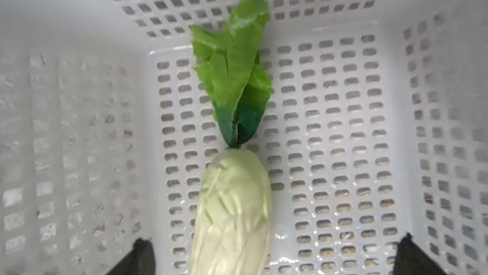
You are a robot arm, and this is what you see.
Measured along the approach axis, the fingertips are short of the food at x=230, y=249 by 4.4cm.
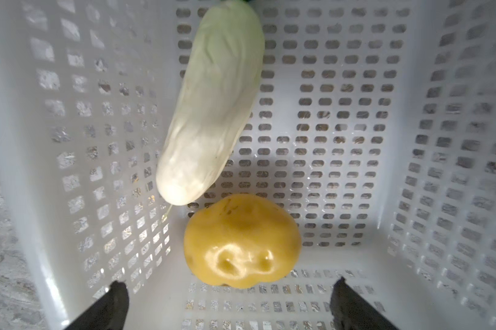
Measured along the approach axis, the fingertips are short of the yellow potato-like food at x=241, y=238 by 4.4cm.
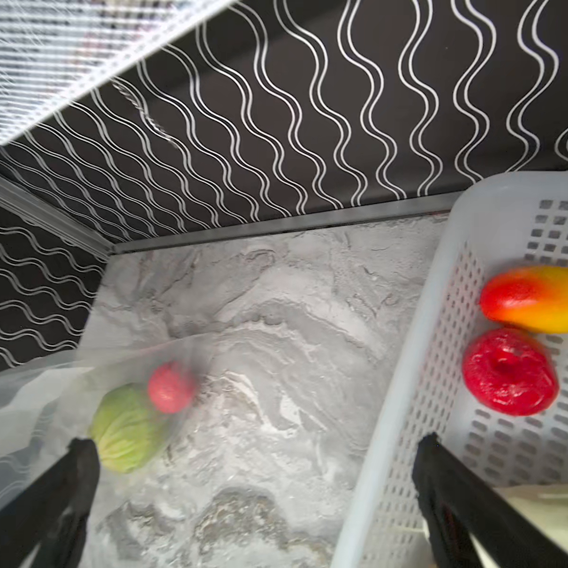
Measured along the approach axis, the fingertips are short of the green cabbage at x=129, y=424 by 20.2cm.
